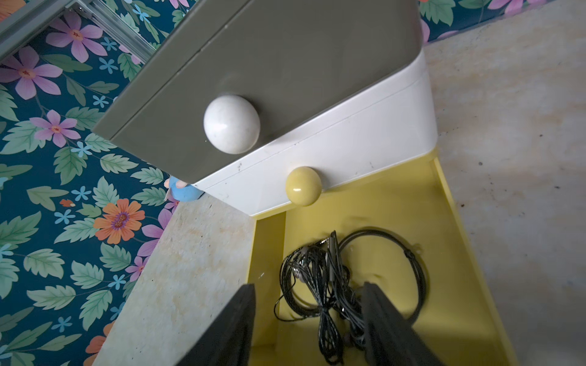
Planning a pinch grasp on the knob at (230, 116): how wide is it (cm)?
about 2.8 centimetres
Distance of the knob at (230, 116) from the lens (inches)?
about 4.0 inches
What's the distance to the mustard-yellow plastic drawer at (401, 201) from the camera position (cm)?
about 21.3 centimetres
